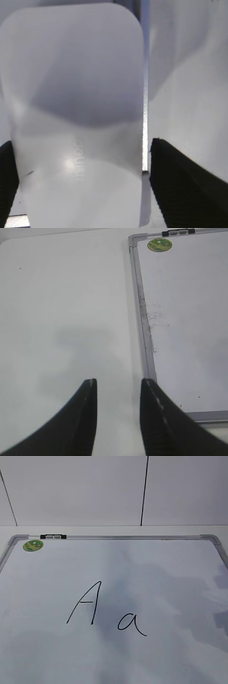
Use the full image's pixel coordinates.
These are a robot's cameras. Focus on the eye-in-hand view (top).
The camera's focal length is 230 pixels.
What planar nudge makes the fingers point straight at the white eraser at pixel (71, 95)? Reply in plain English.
Move the gripper 5 mm left and 36 mm up.

